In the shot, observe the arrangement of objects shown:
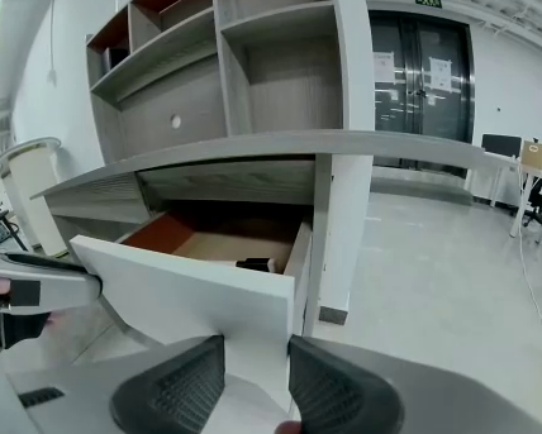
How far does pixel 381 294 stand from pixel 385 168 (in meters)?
2.39

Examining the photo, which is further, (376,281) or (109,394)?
(376,281)

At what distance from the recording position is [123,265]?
104mm

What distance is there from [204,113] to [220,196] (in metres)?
0.51

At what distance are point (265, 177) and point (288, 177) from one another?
20 mm

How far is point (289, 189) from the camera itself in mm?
161

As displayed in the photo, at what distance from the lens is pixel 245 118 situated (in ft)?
1.57

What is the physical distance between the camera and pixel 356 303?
813mm

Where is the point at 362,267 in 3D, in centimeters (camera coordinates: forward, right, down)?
(105.4, 54.8, 28.7)

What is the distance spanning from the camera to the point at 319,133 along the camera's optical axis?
0.09m

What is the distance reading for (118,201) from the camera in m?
0.23

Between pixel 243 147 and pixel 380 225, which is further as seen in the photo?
pixel 380 225

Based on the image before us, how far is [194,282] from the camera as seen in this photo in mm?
90

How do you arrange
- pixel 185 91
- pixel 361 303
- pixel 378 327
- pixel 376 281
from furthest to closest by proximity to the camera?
1. pixel 376 281
2. pixel 361 303
3. pixel 378 327
4. pixel 185 91

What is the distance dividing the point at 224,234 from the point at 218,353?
6.51 inches

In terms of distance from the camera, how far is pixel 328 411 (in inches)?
2.21

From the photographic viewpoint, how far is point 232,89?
1.340 feet

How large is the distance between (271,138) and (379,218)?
191.1 cm

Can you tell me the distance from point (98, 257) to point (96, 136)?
79.9 cm

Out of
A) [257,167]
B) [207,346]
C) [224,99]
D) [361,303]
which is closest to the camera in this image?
[207,346]

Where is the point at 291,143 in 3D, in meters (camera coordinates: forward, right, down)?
(0.092, 0.010, -0.036)

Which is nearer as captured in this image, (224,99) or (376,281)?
(224,99)

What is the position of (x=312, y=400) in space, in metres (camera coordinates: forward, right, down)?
(0.068, 0.022, 0.089)
